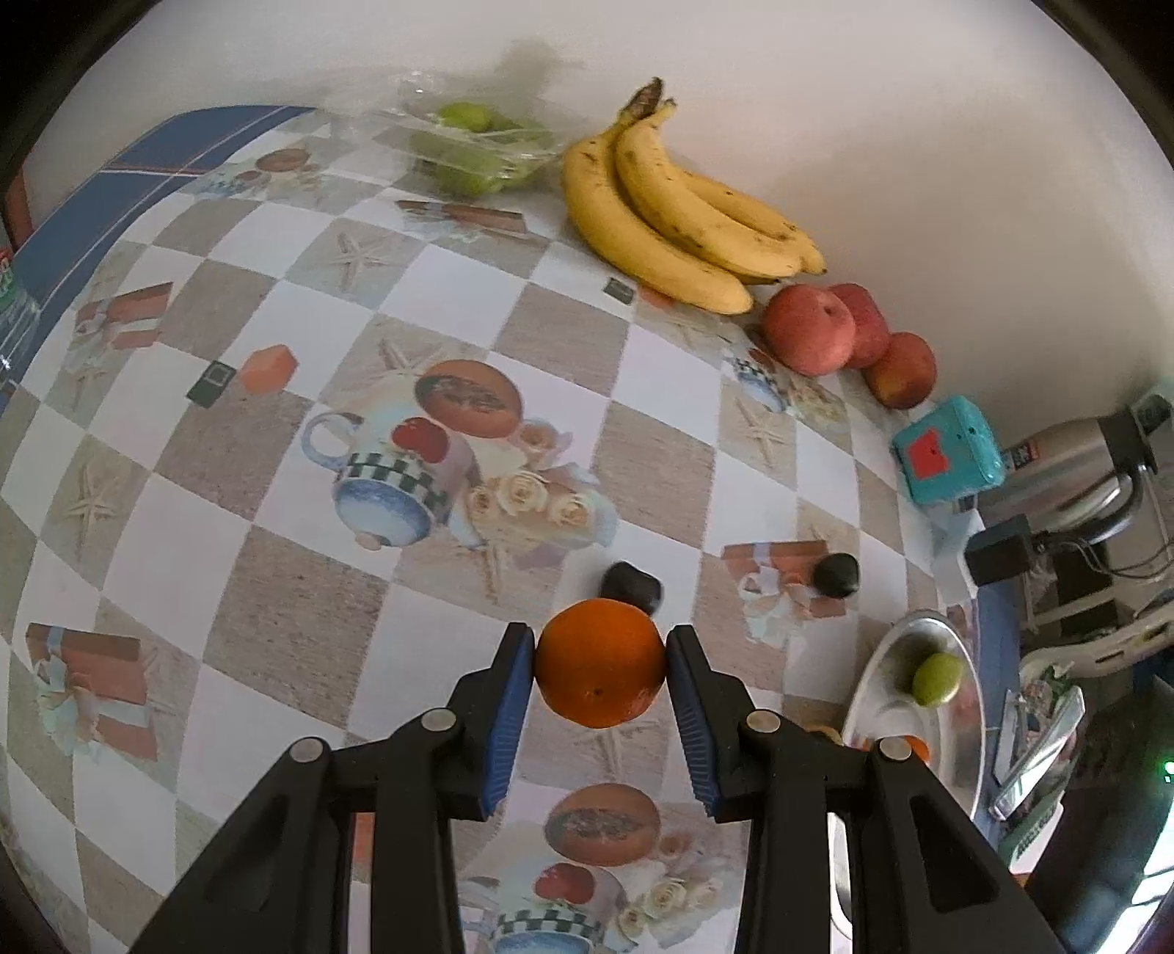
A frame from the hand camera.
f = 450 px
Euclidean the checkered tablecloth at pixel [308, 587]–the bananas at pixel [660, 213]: 0.287 meters
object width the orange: 0.035 meters
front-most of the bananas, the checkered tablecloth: The checkered tablecloth
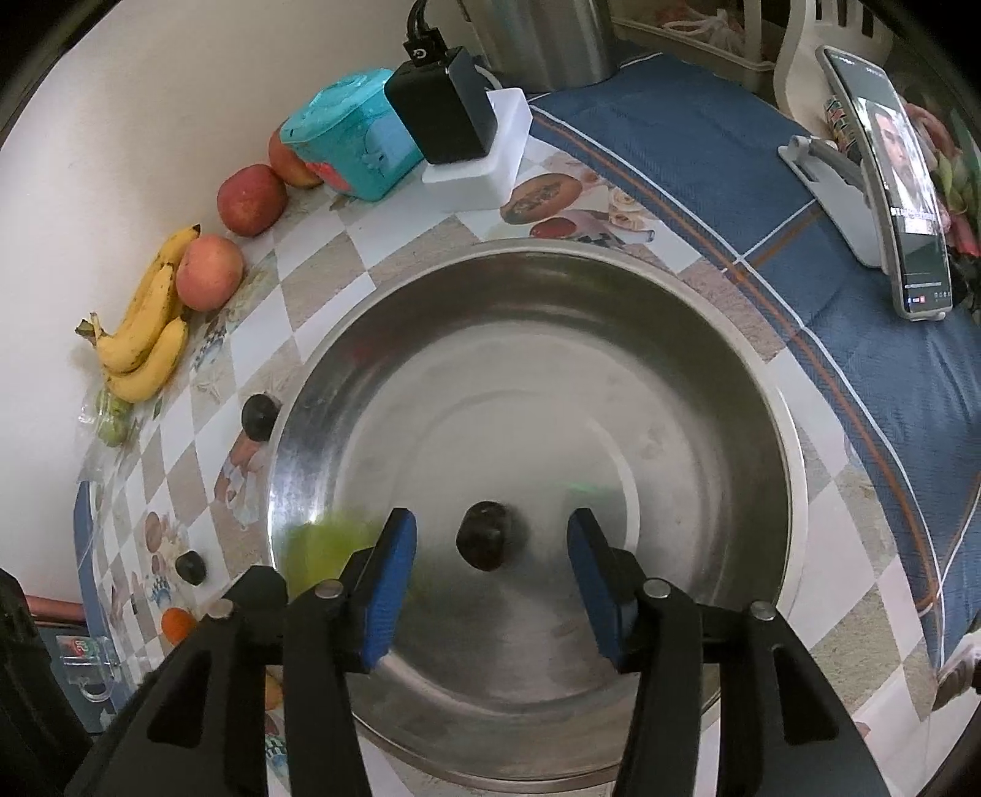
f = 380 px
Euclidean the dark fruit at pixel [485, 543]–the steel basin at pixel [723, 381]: 0.110 meters
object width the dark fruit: 0.019 meters
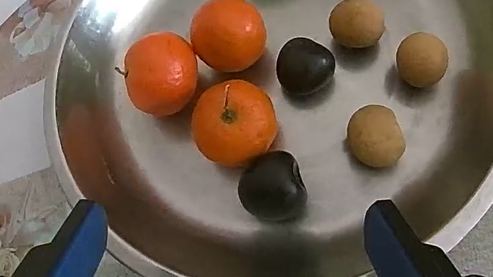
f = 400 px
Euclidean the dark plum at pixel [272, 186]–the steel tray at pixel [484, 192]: 0.082 meters
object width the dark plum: 0.027 meters
